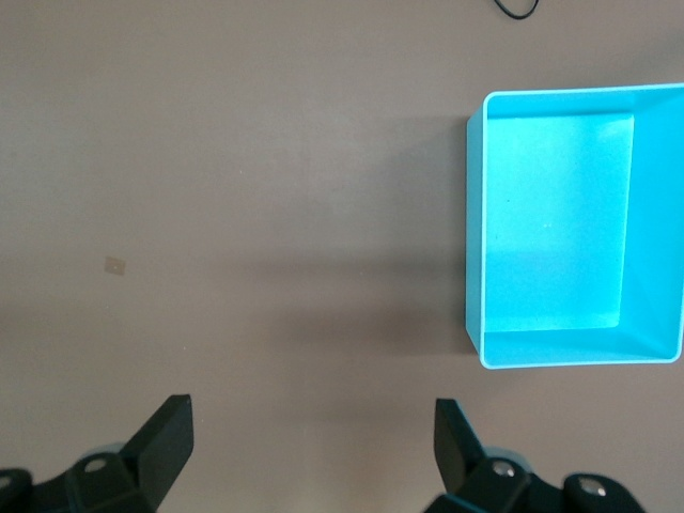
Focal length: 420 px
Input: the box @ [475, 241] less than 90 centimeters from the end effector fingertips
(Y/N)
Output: Y.
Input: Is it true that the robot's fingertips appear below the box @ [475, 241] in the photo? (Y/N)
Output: Y.
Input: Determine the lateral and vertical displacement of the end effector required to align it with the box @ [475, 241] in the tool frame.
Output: Right by 17.6 centimeters; up by 4.0 centimeters.
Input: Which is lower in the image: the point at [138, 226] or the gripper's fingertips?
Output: The gripper's fingertips.
